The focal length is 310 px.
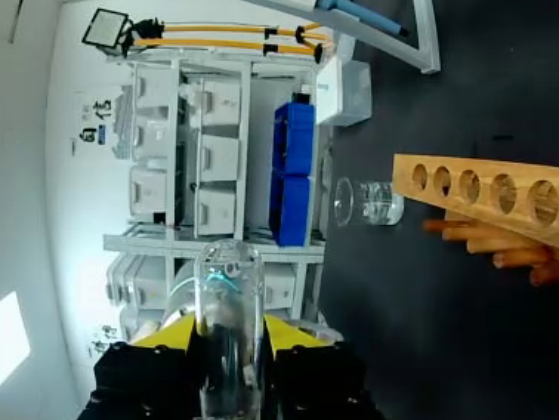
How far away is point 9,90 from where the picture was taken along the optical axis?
1487 mm

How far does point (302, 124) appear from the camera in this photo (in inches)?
68.07

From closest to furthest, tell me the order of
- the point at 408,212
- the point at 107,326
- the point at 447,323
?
the point at 447,323 < the point at 408,212 < the point at 107,326

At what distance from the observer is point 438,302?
30.5 cm

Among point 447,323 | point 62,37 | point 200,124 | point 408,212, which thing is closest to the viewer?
point 447,323

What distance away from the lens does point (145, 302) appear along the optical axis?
1906 mm

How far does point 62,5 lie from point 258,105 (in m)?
2.081

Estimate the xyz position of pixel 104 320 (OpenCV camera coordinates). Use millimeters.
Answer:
(-1582, 1040, 2420)

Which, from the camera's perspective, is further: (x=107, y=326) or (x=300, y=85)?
(x=107, y=326)

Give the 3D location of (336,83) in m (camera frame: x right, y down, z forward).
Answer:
(0.099, -0.207, 0.483)

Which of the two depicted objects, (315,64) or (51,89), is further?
(51,89)

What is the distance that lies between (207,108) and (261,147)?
70.4 cm

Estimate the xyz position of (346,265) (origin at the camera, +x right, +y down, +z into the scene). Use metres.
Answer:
(0.134, 0.108, 0.601)

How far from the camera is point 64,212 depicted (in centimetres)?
220.6

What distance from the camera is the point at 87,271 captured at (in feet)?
7.624

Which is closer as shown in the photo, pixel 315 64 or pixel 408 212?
pixel 408 212

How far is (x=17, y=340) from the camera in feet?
5.258

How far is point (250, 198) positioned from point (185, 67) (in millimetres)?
1076

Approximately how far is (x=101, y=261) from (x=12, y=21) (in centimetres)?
212.9

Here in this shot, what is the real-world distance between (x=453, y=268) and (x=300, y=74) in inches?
79.04

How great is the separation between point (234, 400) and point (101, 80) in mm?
2645

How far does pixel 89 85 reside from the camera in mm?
2044

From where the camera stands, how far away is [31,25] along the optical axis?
1.534m
